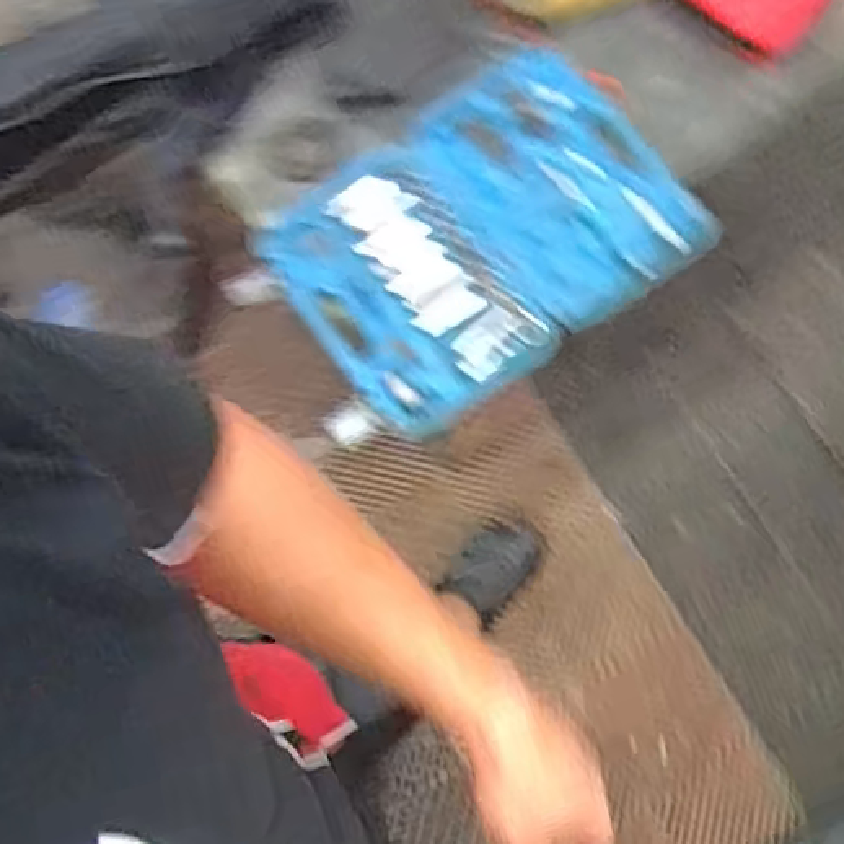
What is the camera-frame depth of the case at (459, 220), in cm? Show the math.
Edge pixels: (328, 356), (642, 136)
True size across the view ≈ 39.5 cm
Size in the image = sqrt((642 - 328)^2 + (356 - 136)^2) = 383 px
Focal length ≈ 940 px
Depth = focal length * true size / size in the image = 940 * 39.5 / 383 = 96.9 cm
